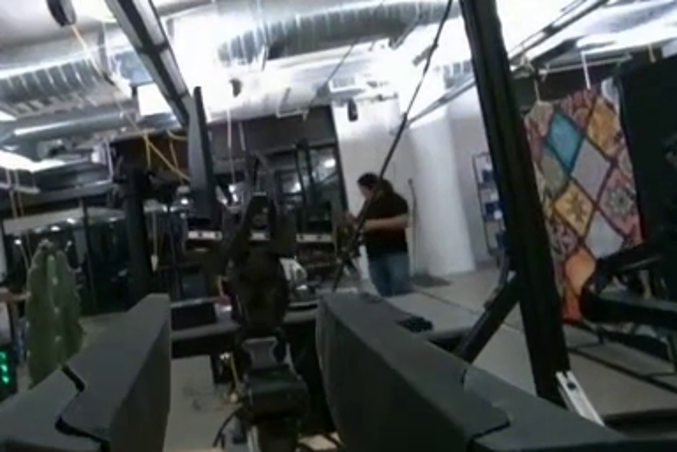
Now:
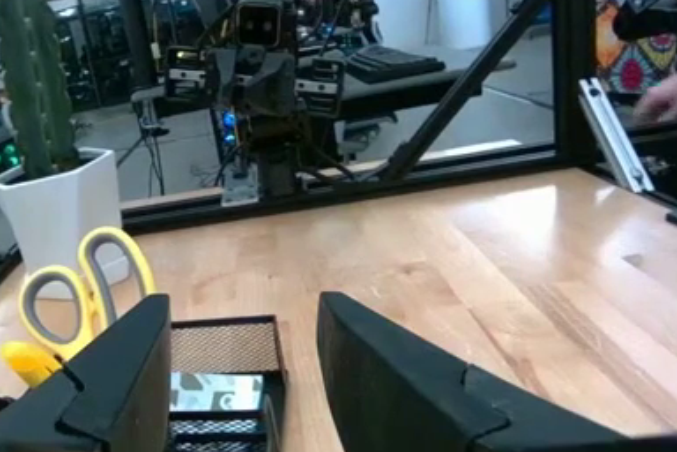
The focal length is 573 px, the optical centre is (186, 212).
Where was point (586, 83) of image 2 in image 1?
[562, 376]
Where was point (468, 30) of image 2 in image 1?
[450, 258]
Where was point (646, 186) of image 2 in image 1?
out of view
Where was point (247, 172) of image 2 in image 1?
[247, 435]
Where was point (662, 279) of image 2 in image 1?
out of view
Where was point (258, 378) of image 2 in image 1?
out of view
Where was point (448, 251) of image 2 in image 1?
out of view
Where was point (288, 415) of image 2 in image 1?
out of view
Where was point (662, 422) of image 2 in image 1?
out of view
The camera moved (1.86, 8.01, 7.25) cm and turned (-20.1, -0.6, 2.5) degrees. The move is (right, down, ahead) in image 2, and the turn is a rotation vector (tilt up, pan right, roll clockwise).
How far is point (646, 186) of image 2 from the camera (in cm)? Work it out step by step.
In image 1: out of view, so can't triangulate
Estimated depth ≈ 60.2 cm
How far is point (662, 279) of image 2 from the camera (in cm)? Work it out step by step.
In image 1: out of view, so can't triangulate
Estimated depth ≈ 43.7 cm
